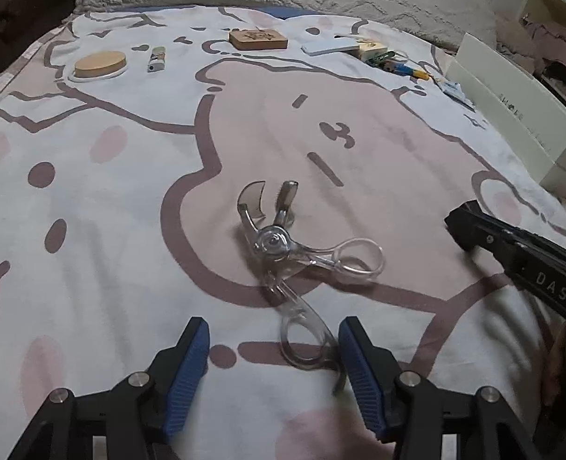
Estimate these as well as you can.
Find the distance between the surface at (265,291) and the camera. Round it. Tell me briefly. It's roughly 13 centimetres from the lens.
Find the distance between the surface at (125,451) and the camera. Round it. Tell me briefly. It's roughly 4 centimetres from the lens.
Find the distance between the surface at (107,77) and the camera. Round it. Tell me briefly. It's roughly 24 centimetres from the lens.
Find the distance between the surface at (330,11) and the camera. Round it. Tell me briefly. It's roughly 60 centimetres from the lens.
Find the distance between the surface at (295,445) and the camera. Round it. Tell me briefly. It's roughly 9 centimetres from the lens.
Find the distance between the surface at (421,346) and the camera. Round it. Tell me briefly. It's roughly 12 centimetres from the lens.
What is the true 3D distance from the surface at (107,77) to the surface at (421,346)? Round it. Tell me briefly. I get 37 centimetres.
